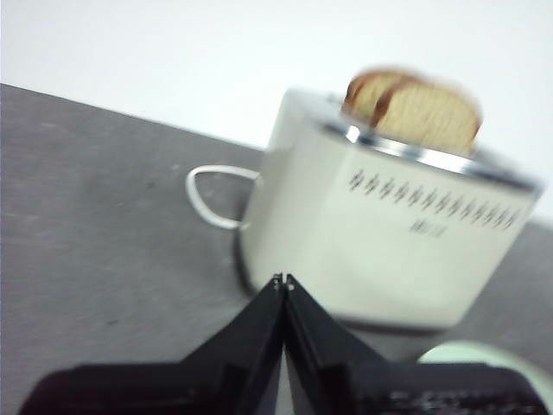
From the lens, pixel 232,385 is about 0.06 m away.
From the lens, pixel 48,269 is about 0.33 m away.
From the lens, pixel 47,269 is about 0.33 m away.
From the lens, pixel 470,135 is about 0.36 m away.
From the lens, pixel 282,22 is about 0.72 m away.
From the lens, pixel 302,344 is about 0.09 m away.
